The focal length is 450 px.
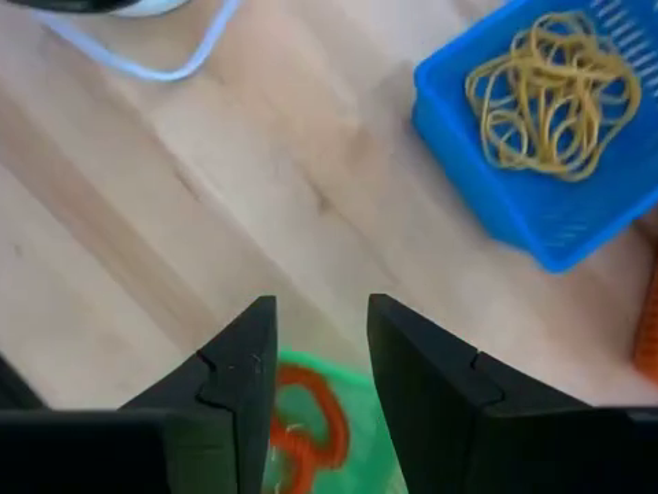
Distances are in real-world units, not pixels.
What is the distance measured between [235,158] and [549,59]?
0.19 meters

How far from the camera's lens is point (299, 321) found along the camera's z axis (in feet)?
0.81

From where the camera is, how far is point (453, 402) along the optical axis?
6.5cm

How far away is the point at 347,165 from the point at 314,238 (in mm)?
45

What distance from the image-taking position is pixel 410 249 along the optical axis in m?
0.26

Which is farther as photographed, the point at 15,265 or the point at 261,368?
the point at 15,265

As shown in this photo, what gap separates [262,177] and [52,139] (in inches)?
4.57

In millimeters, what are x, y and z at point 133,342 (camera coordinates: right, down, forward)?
(-106, 52, 234)

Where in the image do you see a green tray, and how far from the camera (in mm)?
(354, 426), 250 mm

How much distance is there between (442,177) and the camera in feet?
0.86

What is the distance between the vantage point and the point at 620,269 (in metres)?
0.28

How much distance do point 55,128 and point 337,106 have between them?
0.16 metres

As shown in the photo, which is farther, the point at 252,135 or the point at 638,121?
the point at 638,121

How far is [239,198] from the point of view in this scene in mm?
244

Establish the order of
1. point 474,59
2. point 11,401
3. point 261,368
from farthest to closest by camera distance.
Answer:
point 474,59, point 11,401, point 261,368

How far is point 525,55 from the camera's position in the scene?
10.18 inches

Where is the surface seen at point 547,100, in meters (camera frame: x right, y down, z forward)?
(0.125, -0.084, 0.266)

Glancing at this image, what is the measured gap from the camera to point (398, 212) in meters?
0.26
